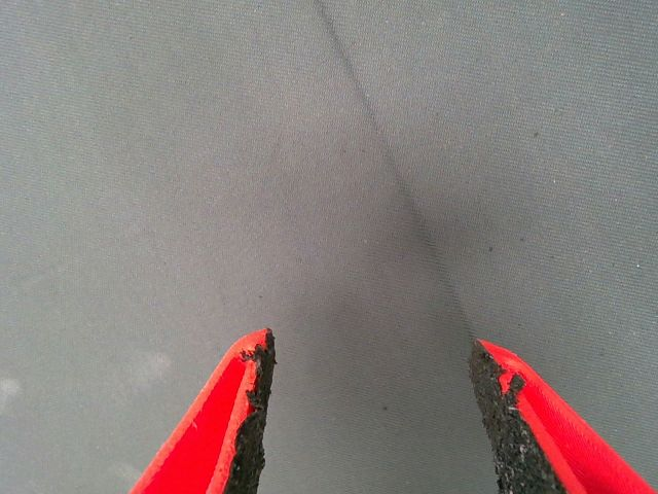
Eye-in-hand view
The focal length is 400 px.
What is the distance between the camera and the spot at 367,471?
A) 7.8 centimeters
B) 17.1 centimeters
C) 3.6 centimeters
D) 1.6 centimeters
B
Report the depth value at the dark woven mat seen at 308,155.
A) 15.1 centimeters
B) 23.4 centimeters
C) 36.0 centimeters
A
What's the distance to the spot at 358,193 from the camera position?
A) 10.6 centimeters
B) 15.2 centimeters
B
How distant is the dark woven mat seen at 308,155 from the spot at 298,38?
A) 2.4 centimeters
B) 4.2 centimeters
B
Given the spot at 326,438 and the spot at 298,38, return the one farther from the camera.
A) the spot at 326,438
B) the spot at 298,38
A
Quick one: depth of the spot at 444,188?
A) 28.0 centimeters
B) 14.8 centimeters
B
distance from camera to the spot at 139,195?
A) 40.8 centimeters
B) 25.7 centimeters
C) 10.2 centimeters
D) 16.2 centimeters
D
Give me the depth of the spot at 226,269.
A) 16.3 centimeters
B) 7.9 centimeters
A
